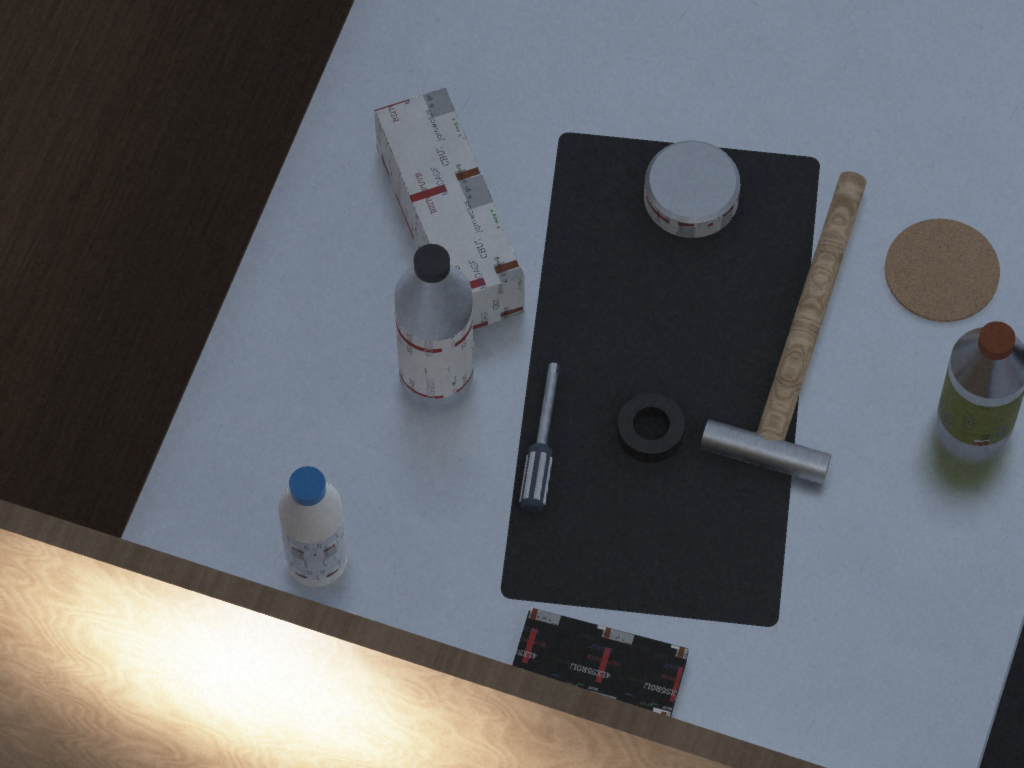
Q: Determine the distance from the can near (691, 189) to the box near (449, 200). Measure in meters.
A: The distance is about 0.22 m.
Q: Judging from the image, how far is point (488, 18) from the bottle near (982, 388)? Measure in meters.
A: Estimated: 0.61 m.
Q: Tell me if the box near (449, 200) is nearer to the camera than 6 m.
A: yes
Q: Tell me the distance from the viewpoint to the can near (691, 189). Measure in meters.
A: Somewhere near 3.16 m.
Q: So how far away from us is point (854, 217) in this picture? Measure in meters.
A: 3.16 m or so.
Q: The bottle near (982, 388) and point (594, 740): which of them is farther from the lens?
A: Looks like the bottle near (982, 388).
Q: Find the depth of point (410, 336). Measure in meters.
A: I'd estimate 3.00 m.
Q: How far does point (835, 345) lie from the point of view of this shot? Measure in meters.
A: Estimated at 3.13 m.
